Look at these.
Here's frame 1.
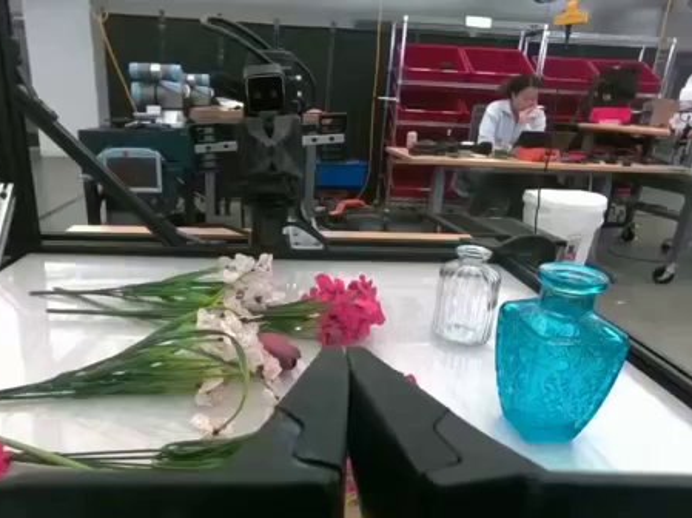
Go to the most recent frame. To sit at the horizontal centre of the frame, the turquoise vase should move left.
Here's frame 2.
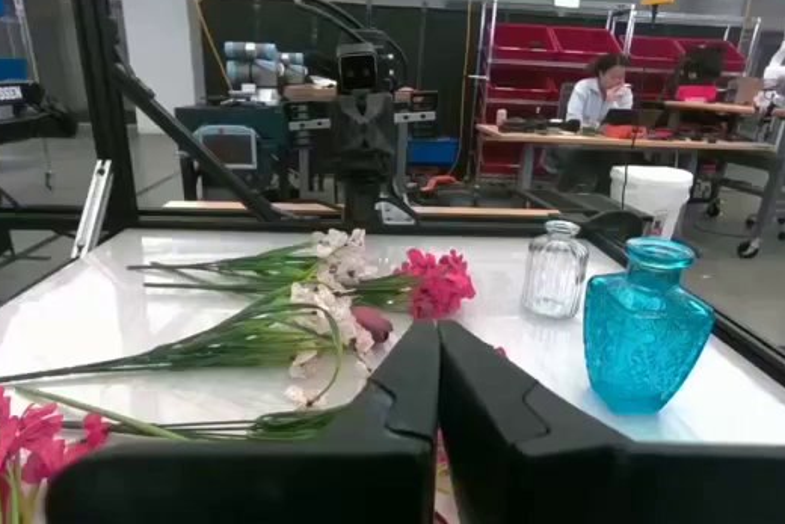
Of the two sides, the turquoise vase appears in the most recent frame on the right.
